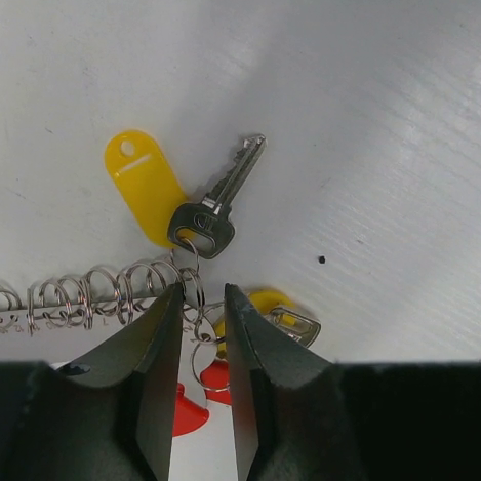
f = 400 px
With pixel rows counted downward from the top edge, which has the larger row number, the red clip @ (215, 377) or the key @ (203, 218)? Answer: the red clip
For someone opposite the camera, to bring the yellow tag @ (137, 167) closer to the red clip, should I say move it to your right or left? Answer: left
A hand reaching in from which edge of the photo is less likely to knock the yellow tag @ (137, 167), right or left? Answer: right
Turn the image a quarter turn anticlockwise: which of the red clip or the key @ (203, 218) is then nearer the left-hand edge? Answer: the key
